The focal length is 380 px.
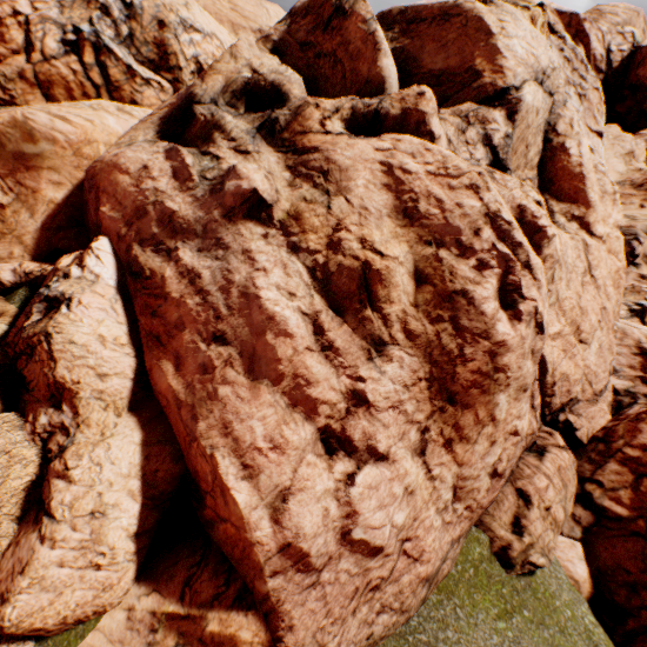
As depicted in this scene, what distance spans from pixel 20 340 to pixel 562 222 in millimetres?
11457

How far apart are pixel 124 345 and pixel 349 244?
3768 millimetres

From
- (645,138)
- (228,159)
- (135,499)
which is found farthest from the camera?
(645,138)

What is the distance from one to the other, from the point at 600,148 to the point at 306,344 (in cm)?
1520

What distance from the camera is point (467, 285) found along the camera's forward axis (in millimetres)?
5173

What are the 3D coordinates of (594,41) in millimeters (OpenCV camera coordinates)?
(16624, -17177, 22971)

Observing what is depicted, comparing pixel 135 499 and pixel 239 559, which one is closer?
pixel 239 559

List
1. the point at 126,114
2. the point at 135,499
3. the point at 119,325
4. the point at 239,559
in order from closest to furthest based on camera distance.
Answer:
1. the point at 239,559
2. the point at 135,499
3. the point at 119,325
4. the point at 126,114

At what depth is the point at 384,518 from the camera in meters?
4.78

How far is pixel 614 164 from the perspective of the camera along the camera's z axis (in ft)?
58.9

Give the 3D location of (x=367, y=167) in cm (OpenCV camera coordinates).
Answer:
(74, -253, 623)

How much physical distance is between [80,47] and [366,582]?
206ft

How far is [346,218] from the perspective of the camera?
5.70 metres

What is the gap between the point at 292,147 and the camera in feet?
23.0

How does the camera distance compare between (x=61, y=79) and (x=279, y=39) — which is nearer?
(x=279, y=39)

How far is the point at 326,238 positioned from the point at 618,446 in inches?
288

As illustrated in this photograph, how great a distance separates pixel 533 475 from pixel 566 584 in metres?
1.79

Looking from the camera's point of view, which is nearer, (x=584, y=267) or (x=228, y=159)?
(x=228, y=159)

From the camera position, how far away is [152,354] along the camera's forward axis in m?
5.87

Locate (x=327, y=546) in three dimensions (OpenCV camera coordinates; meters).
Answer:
(0.06, 2.82, 4.63)

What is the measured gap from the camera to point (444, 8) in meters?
8.99

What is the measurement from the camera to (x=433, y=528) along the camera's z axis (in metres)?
5.28

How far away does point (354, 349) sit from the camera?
16.9 ft
